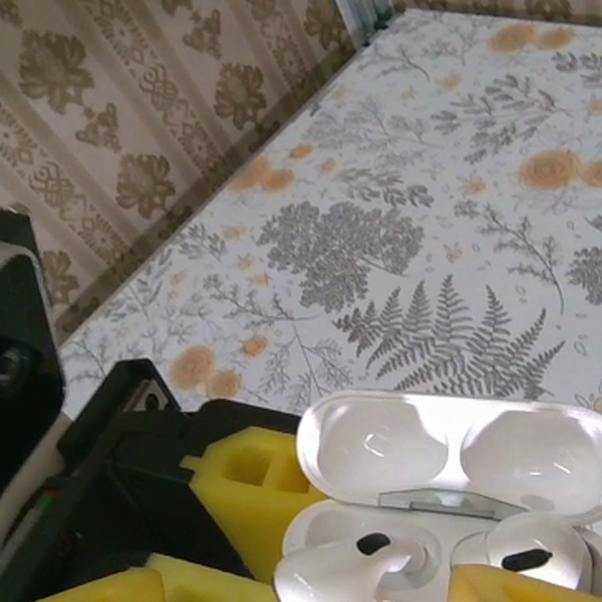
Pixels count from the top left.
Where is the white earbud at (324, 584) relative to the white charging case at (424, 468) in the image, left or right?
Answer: left
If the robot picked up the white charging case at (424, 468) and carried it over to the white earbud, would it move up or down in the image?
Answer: down
